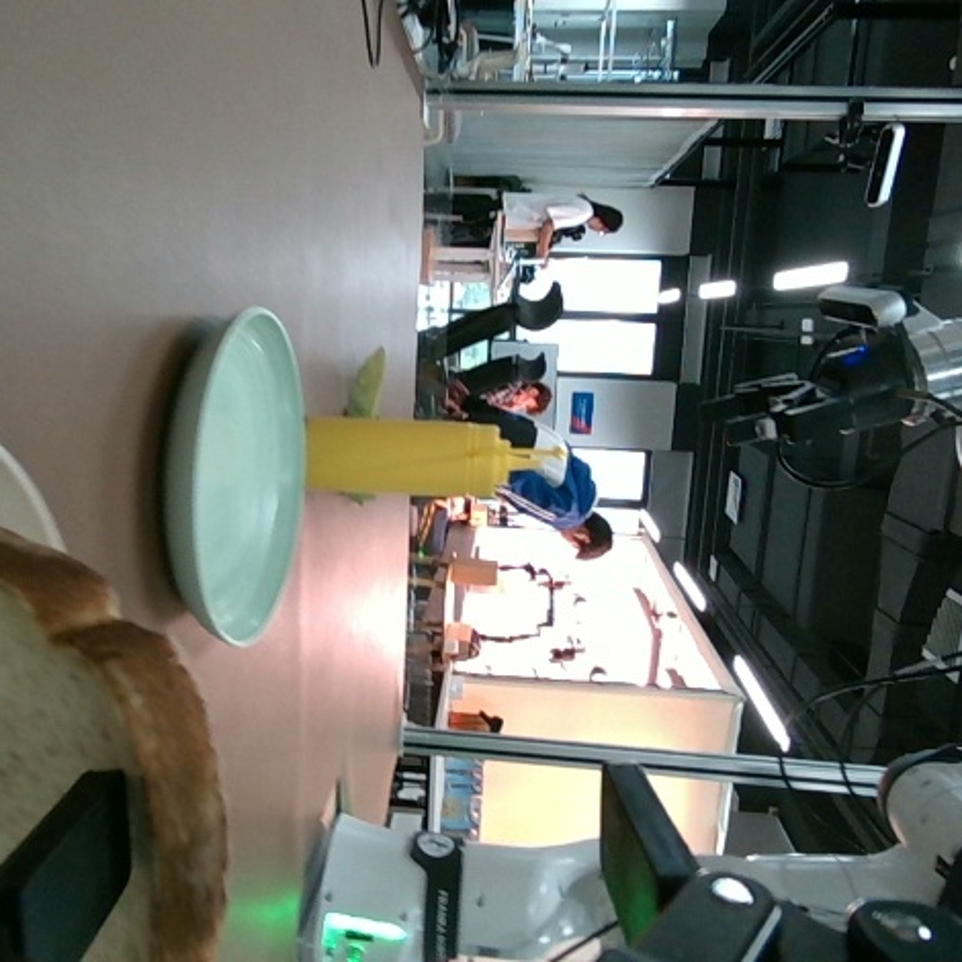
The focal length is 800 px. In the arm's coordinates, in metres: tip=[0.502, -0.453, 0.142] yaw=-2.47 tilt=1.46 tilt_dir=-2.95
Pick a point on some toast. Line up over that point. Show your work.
Toast: pixel (15, 727)
Spot straight below the gripper: (36, 748)
Gap right in the image ≈ 0.002 m
Gap up in the image ≈ 0.003 m
Image right, in the arm's axes = (cos(yaw), sin(yaw)) = (cos(-2.47), sin(-2.47)) = (-0.783, -0.622)
Image up, in the arm's axes = (-sin(yaw), cos(yaw)) = (0.622, -0.783)
Move = gap right · image right + gap up · image up = 0.002 · (-0.783, -0.622) + 0.003 · (0.622, -0.783) = (0.000, -0.004) m
New position = tip + move = (0.502, -0.453) + (0.000, -0.004) = (0.502, -0.457) m
Length of the move = √(0.000² + (-0.004)²) = 0.004 m
Lined up before the move (within 0.02 m)? 0.004 < 0.02, so yes
